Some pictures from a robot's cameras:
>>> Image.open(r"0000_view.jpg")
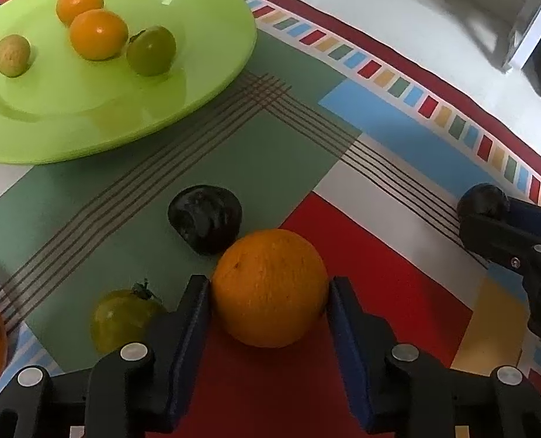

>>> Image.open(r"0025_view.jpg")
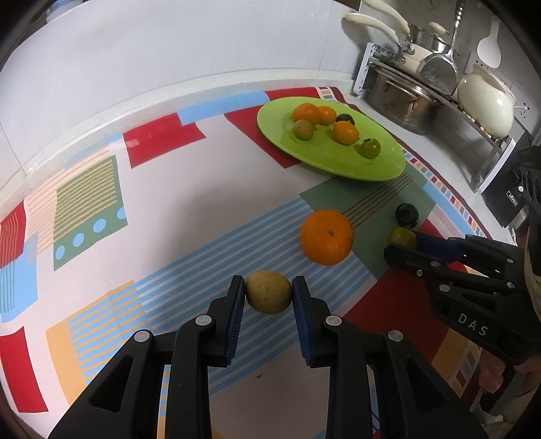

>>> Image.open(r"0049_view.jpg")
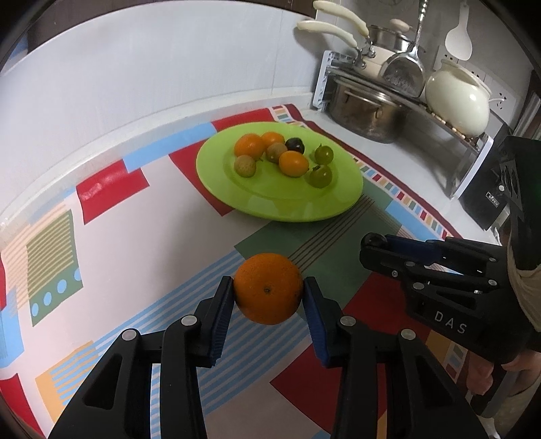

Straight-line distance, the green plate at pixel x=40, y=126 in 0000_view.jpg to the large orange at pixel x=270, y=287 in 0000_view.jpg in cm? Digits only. 13.9
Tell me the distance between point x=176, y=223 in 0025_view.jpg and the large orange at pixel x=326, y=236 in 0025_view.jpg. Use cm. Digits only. 12.2
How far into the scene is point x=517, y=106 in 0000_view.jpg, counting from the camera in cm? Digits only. 25.1
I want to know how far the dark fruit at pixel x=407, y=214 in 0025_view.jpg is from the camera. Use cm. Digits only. 17.7
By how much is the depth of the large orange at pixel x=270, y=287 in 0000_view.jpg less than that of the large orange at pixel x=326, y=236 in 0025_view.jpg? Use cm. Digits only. 3.2
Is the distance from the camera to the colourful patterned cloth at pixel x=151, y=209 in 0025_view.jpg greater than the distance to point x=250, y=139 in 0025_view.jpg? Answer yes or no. no
